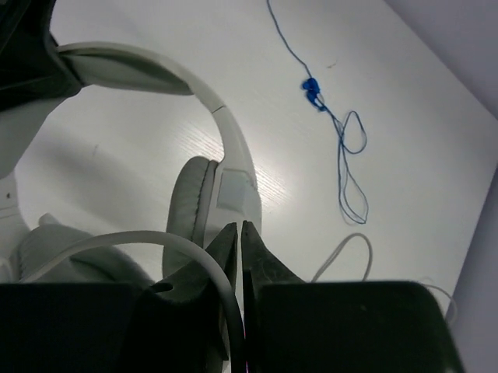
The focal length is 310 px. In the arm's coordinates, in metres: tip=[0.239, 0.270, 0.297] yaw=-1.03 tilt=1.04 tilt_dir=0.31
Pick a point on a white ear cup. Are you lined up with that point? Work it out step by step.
White ear cup: pixel (192, 190)
Going straight down, the gripper lands at: (172, 228)
Gap right in the image ≈ -0.017 m (measured in the arm's xy plane; from this camera angle, the point appears right of the landing spot)
Gap up in the image ≈ 0.022 m
Image right, in the arm's axes = (cos(yaw), sin(yaw)) = (cos(-1.03), sin(-1.03)) = (0.515, -0.857)
Image up, in the arm's axes = (-sin(yaw), cos(yaw)) = (0.857, 0.515)
Move = gap right × image right + gap up × image up = -0.017 × (0.515, -0.857) + 0.022 × (0.857, 0.515) = (0.010, 0.026) m
Goal = tip + move = (0.239, 0.270) + (0.010, 0.026) = (0.249, 0.296) m
Length of the move = √(0.010² + 0.026²) = 0.028 m
Lined up (within 0.02 m)? 0.028 ≥ 0.02, so no
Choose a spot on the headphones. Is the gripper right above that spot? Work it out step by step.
Headphones: pixel (215, 194)
Going straight down, the gripper lands at: (172, 228)
Gap right in the image ≈ -0.006 m (measured in the arm's xy plane; from this camera angle, the point appears right of the landing spot)
Gap up in the image ≈ 0.020 m
Image right, in the arm's axes = (cos(yaw), sin(yaw)) = (cos(-1.03), sin(-1.03)) = (0.515, -0.857)
Image up, in the arm's axes = (-sin(yaw), cos(yaw)) = (0.857, 0.515)
Move = gap right × image right + gap up × image up = -0.006 × (0.515, -0.857) + 0.020 × (0.857, 0.515) = (0.014, 0.015) m
Goal = tip + move = (0.239, 0.270) + (0.014, 0.015) = (0.253, 0.285) m
Length of the move = √(0.014² + 0.015²) = 0.021 m
Lined up (within 0.02 m)? 0.021 ≥ 0.02, so no
